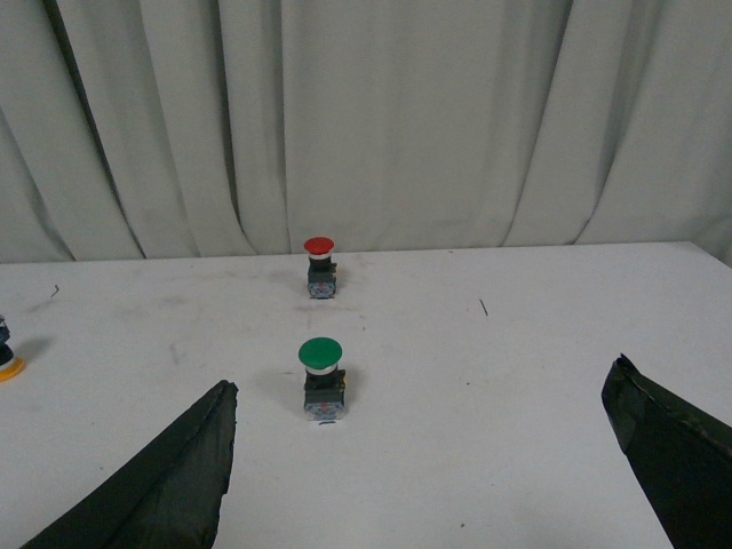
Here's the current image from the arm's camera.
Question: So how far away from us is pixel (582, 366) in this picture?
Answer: I'd estimate 49.2 cm.

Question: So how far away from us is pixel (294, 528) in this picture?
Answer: I'd estimate 34.4 cm.

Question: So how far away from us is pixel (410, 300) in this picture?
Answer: I'd estimate 60.3 cm.

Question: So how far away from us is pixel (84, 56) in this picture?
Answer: I'd estimate 52.8 cm.

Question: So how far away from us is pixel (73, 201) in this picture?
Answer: I'd estimate 64.1 cm.

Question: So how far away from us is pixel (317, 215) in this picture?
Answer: I'd estimate 67.0 cm.

